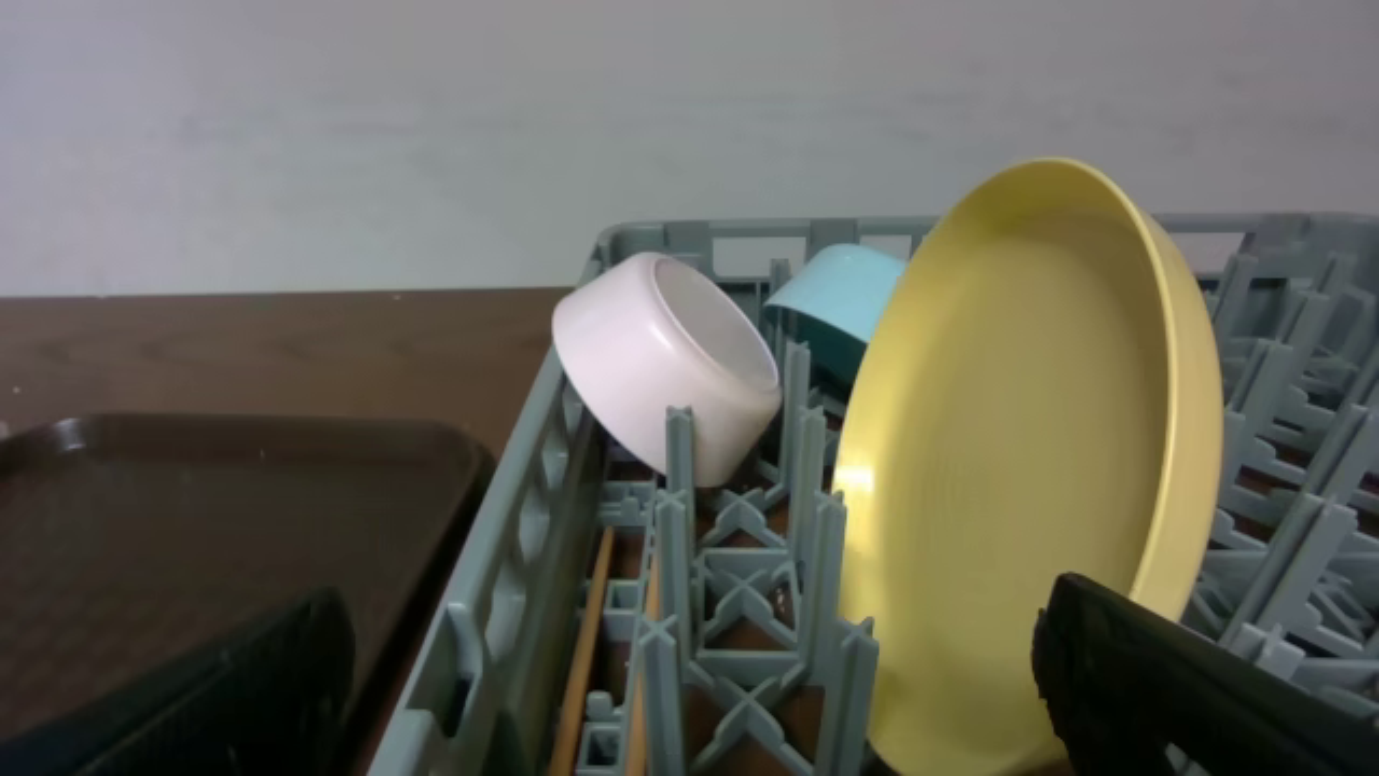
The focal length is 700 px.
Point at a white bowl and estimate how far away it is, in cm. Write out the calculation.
Position in the image: (662, 348)
Endpoints: (588, 284), (751, 447)
Apparent size = √((751 − 588)² + (447 − 284)²) = 231 px
Actual size ≈ 10.4 cm
Depth = focal length × actual size ÷ apparent size = 700 × 10.4 ÷ 231 = 31.5 cm
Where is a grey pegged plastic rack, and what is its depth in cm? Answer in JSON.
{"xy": [1285, 600], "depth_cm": 24.1}
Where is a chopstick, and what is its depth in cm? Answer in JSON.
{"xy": [582, 664], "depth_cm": 26.4}
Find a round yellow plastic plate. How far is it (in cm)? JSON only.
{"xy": [1031, 449], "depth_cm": 21.9}
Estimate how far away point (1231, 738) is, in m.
0.064
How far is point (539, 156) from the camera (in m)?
0.552
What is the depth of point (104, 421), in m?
0.430
